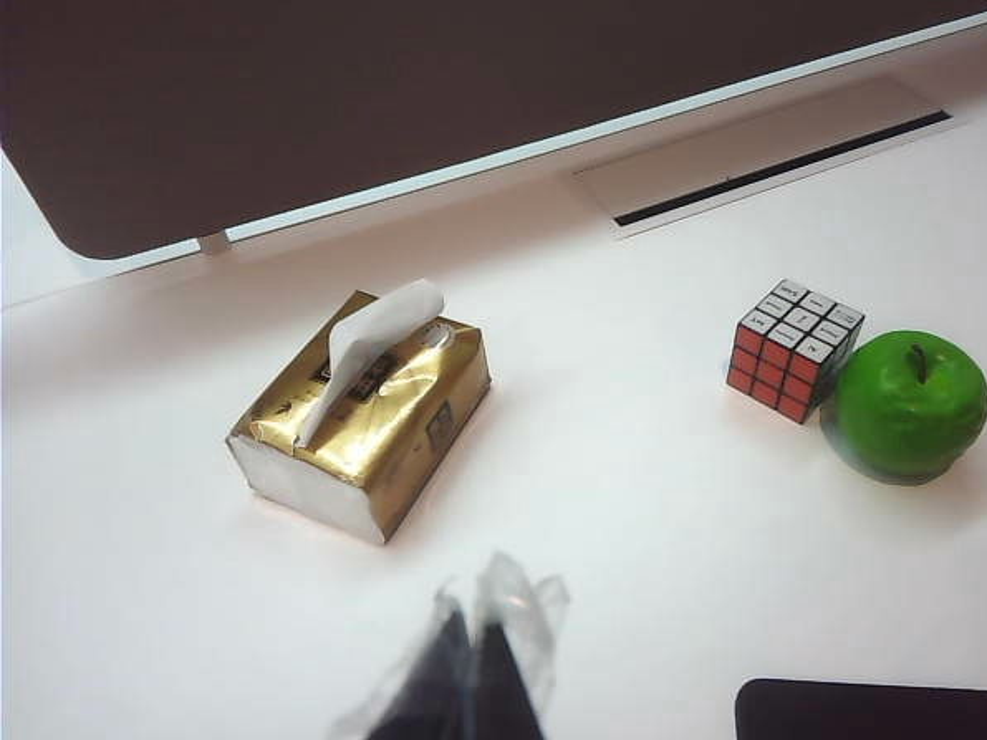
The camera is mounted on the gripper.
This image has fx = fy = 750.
Should the gripper move right or left so that it ends up farther from the apple near <911, 391>?
left
Would the gripper have to move left to line up with the black phone near <774, 707>?
No
From the viewpoint of the camera, is the gold tissue box near <376, 449> to the right or left of the apple near <911, 391>?
left
As seen in the frame, should the gold tissue box near <376, 449> be carried up or down to reach the black phone near <774, 707>?
down
To drag the apple near <911, 391> across to the black phone near <774, 707>, does it go up or down in the image?
down
